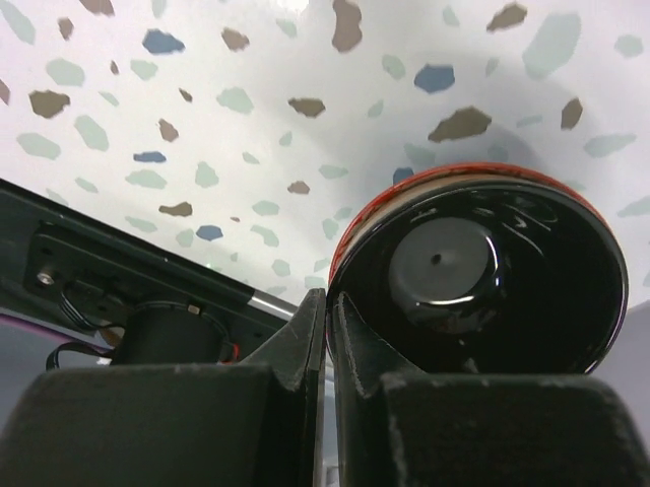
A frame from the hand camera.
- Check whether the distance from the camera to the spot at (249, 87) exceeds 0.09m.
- yes
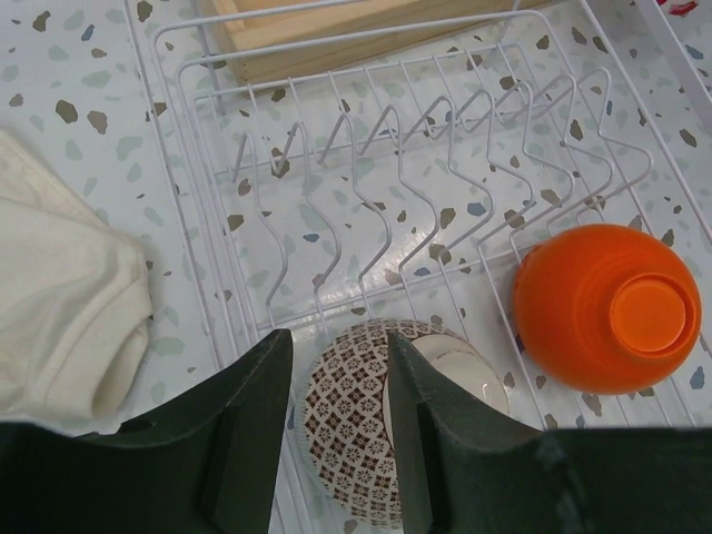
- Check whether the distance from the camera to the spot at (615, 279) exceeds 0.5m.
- no
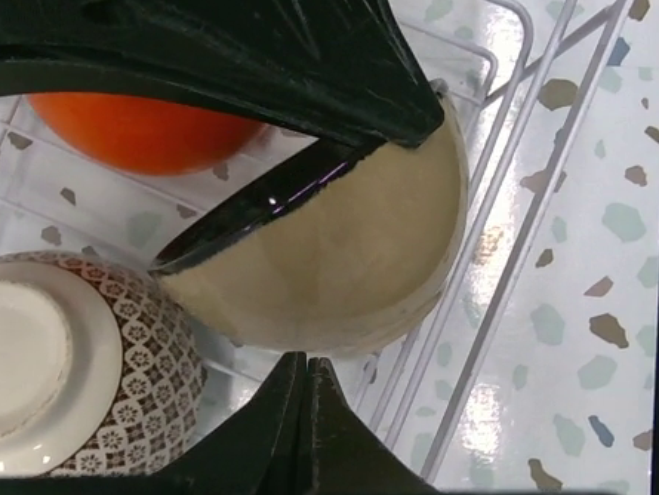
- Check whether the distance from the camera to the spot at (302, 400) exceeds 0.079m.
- yes
